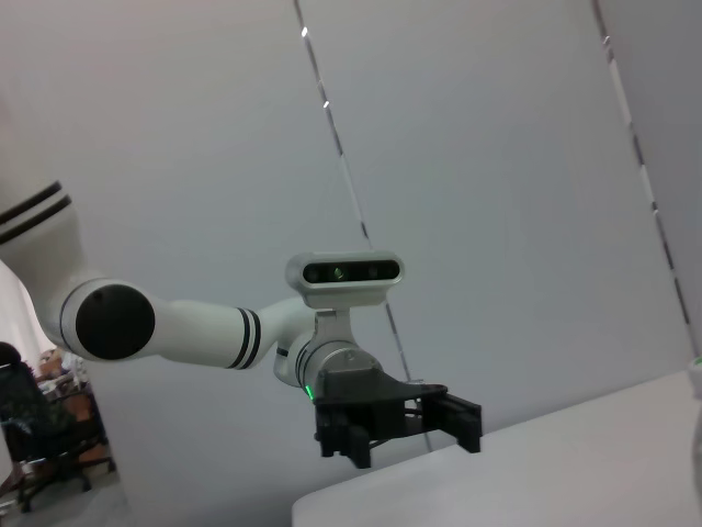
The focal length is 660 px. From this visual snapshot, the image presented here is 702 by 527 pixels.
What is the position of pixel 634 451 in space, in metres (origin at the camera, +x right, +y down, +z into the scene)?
(0.301, 0.203, 0.731)

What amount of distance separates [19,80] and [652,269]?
90.0 centimetres

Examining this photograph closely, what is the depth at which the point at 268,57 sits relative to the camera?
91.4 centimetres

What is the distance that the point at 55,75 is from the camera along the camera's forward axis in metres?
0.886

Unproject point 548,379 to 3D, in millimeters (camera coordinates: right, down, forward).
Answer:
(271, 162, 948)

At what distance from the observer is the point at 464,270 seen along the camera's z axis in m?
0.939

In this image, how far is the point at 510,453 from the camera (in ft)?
2.729

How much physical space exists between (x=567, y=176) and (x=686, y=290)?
0.228 m

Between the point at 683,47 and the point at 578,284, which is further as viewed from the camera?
the point at 578,284

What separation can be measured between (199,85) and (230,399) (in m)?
0.429

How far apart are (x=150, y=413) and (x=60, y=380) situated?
3.994 metres

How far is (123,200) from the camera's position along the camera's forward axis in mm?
893

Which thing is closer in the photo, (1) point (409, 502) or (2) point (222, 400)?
(1) point (409, 502)

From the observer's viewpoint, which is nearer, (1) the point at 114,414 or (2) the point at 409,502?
(2) the point at 409,502

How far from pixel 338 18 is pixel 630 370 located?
0.643m

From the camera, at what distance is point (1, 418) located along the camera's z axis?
426.7cm

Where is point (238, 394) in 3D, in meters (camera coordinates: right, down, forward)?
(-0.163, 0.177, 0.908)

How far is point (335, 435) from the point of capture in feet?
1.553

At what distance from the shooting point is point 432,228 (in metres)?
0.934

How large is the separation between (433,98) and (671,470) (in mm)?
552

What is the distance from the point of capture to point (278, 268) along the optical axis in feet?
3.004
